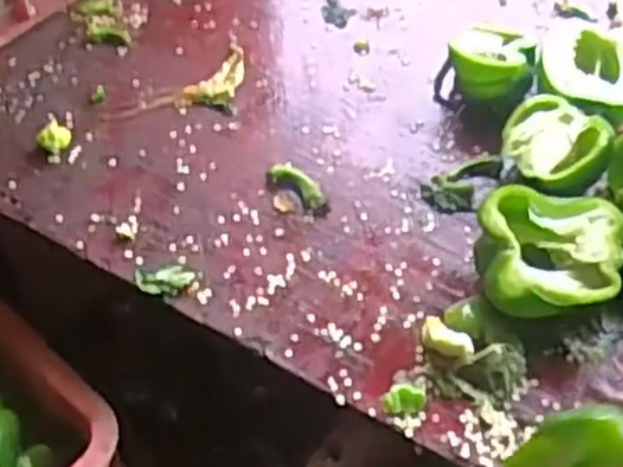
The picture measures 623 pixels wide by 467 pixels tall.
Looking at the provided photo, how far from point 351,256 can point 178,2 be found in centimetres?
29.3

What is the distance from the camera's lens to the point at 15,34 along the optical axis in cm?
68.3

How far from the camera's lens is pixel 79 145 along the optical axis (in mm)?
607

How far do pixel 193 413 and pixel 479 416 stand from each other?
422 mm

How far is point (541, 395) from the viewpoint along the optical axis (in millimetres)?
480

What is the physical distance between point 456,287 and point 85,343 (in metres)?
0.430

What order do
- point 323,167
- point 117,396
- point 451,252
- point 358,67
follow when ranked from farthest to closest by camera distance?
point 117,396
point 358,67
point 323,167
point 451,252

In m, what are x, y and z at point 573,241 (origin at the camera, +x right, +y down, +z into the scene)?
(0.148, 0.004, 0.488)

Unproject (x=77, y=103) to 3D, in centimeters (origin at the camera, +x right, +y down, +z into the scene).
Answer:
(-17.1, -9.5, 63.6)

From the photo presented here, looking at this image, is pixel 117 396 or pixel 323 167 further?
pixel 117 396

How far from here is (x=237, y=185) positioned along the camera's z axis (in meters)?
0.583

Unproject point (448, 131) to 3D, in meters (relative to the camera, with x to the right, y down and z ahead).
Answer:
(0.096, -0.072, 0.607)

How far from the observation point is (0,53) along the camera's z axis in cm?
67.4

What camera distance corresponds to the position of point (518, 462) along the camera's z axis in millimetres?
357

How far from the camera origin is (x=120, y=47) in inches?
26.45

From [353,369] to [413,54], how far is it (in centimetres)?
27.8

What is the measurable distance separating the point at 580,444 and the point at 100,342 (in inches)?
22.44

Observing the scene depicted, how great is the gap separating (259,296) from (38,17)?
0.322 metres

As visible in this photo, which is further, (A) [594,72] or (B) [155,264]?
(A) [594,72]

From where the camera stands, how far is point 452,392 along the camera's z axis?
1.576ft

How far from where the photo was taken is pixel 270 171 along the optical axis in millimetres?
583

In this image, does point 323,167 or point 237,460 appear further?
point 237,460

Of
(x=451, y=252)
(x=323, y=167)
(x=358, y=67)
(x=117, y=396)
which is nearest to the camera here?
(x=451, y=252)
